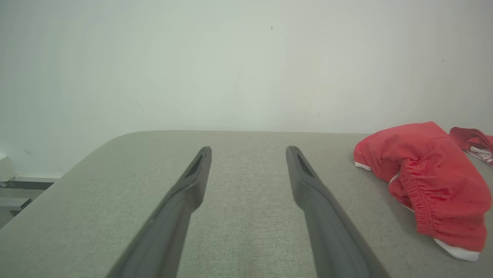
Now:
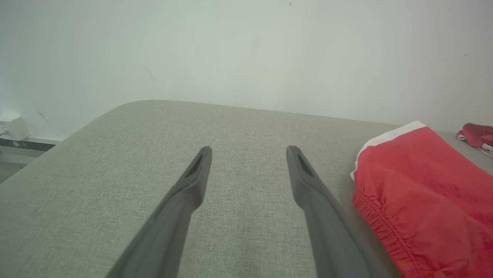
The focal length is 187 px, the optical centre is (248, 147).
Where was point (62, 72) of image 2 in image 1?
[48, 109]
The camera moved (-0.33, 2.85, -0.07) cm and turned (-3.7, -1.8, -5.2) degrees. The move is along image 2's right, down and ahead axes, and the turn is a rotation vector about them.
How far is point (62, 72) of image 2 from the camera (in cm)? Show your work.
Match in image 1: (48, 109)
Lens distortion: too large to triangulate
Depth ~ 57.7 cm
